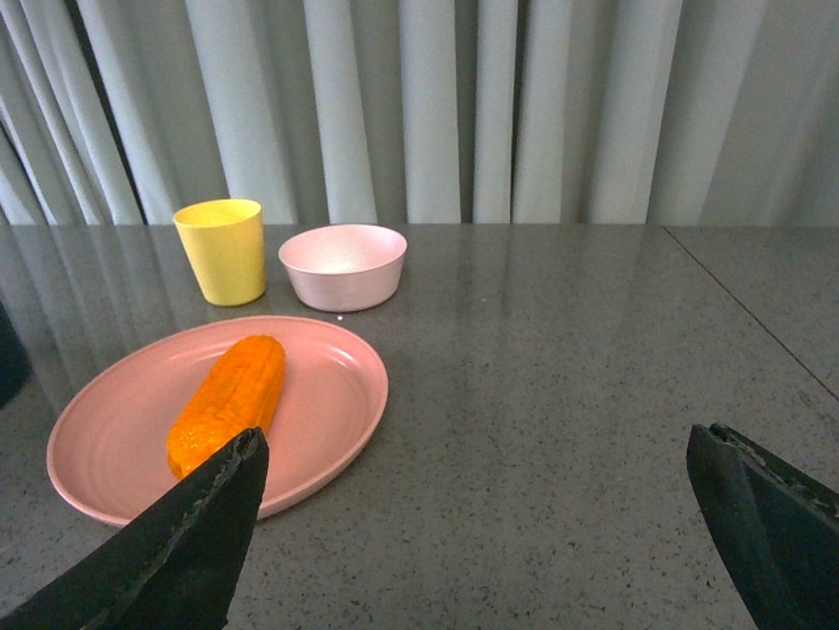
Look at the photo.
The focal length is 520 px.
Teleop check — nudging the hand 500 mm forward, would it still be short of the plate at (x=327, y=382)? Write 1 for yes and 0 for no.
0
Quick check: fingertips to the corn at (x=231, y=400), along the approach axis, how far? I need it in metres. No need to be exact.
0.16 m
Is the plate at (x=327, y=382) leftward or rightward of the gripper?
left
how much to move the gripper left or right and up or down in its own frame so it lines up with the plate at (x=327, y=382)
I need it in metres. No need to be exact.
left 0.08 m; down 0.16 m
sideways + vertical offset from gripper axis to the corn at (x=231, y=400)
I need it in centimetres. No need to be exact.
left 12 cm; down 12 cm
